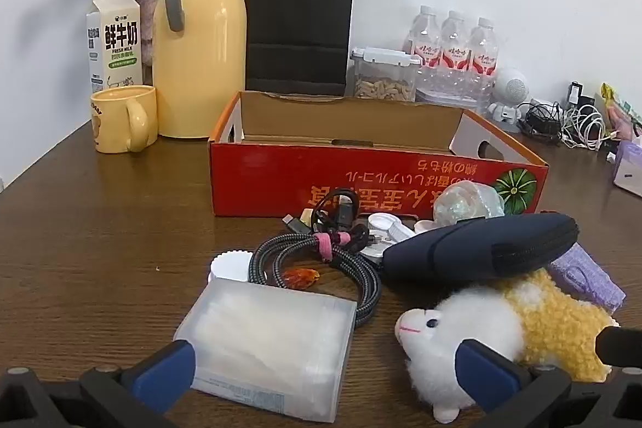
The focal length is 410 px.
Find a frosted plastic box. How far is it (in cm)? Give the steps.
Pixel: (269, 347)
Edges: (177, 329), (345, 363)
Apparent span = √((345 − 177)² + (363 − 329)²) = 171 px
Real span ≈ 8.4 cm
Depth = focal length × real span / apparent span = 410 × 8.4 / 171 = 20.1 cm
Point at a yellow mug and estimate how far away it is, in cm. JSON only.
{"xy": [123, 112], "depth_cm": 46.4}
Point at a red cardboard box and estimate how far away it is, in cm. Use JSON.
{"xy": [278, 152], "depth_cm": 33.4}
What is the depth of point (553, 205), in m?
0.47
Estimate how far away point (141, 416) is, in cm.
7.1
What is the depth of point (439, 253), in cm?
24.0
